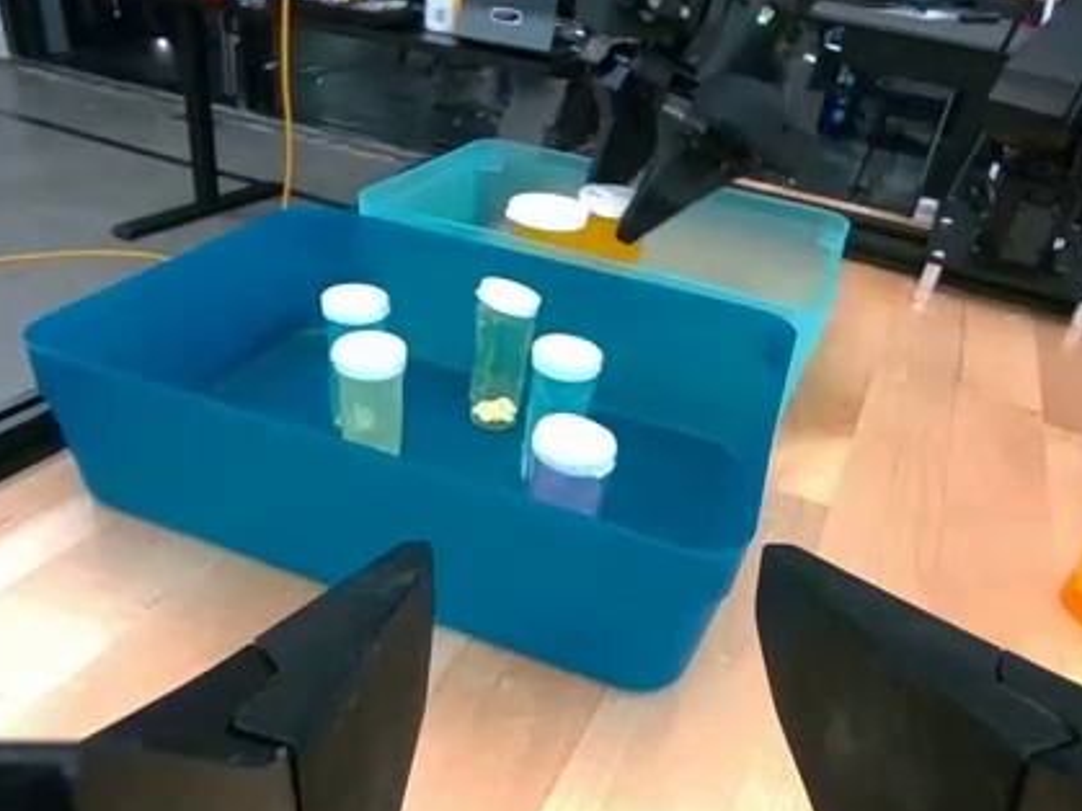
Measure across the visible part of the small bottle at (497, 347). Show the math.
Actual size ≈ 7.0 cm
Edge pixels: (482, 428), (511, 281)
Apparent size = √((511 − 482)² + (428 − 281)²) = 150 px
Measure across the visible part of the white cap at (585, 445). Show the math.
Actual size ≈ 2.6 cm
Edge pixels: (533, 445), (615, 445)
Apparent size = 615 − 533 = 82 px
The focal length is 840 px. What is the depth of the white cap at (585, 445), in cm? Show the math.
Depth = focal length × actual size ÷ apparent size = 840 × 2.6 ÷ 82 = 26.6 cm
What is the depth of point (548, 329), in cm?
40.7
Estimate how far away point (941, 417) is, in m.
0.452
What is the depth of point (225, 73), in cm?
303.2
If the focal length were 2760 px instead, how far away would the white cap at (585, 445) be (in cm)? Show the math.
Depth = focal length × actual size ÷ apparent size = 2760 × 2.6 ÷ 82 = 87.5 cm
